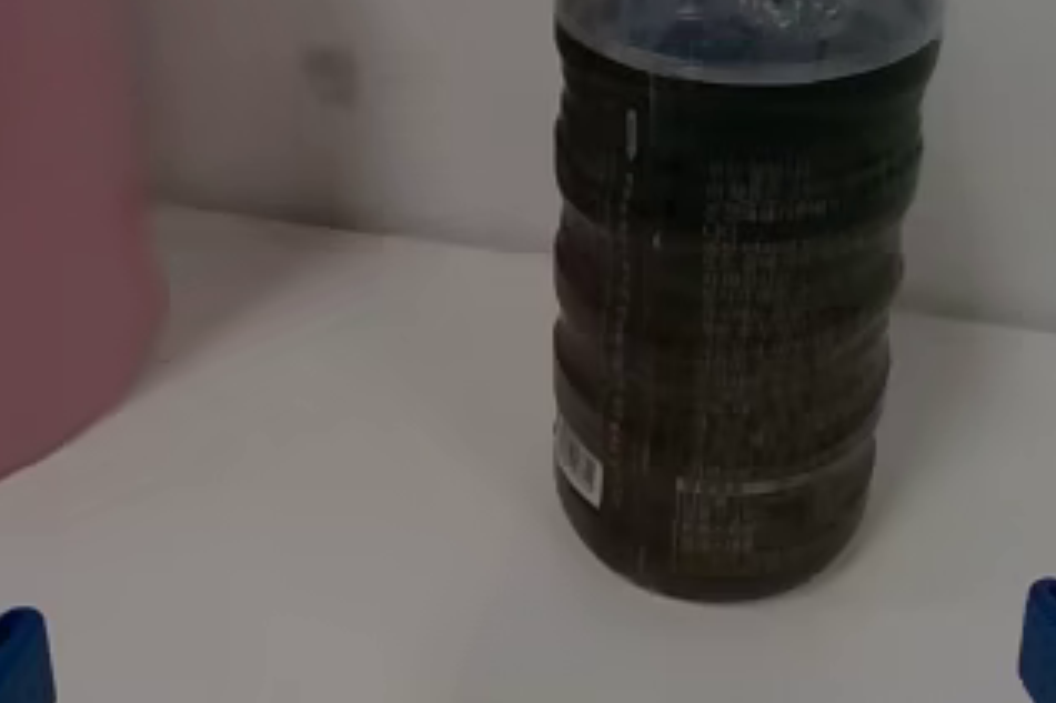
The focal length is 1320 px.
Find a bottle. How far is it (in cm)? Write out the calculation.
Location: (751, 34)
Edge pixels: (561, 106), (917, 106)
Span in the image = 917 − 561 = 356 px
Actual span ≈ 6.2 cm
Depth = focal length × actual span / span in the image = 1320 × 6.2 / 356 = 23.0 cm
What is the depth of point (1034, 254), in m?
0.356
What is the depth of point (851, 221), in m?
0.228
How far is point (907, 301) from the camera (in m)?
0.374
